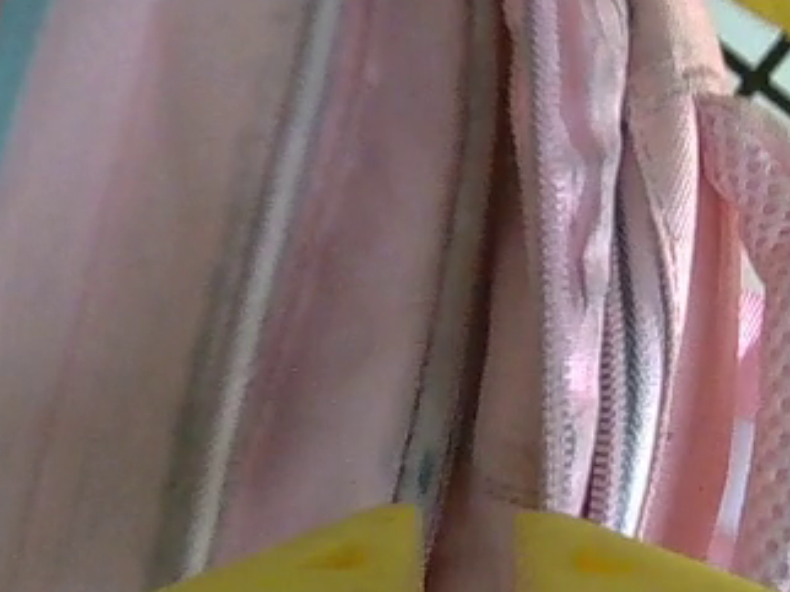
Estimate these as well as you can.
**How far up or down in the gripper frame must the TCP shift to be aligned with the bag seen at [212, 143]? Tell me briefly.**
Around 1.0 centimetres up, I think.

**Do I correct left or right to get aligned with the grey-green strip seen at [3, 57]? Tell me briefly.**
Should be left.

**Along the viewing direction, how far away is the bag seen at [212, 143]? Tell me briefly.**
About 16.0 centimetres from the camera.

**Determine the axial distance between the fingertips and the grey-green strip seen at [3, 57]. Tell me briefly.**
About 8.7 centimetres.

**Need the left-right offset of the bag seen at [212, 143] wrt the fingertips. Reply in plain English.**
Roughly 4.1 centimetres to the left for the bag seen at [212, 143].

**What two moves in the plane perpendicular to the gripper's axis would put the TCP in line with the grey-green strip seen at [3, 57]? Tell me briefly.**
Shift 7.7 centimetres to the left and 2.2 centimetres up.

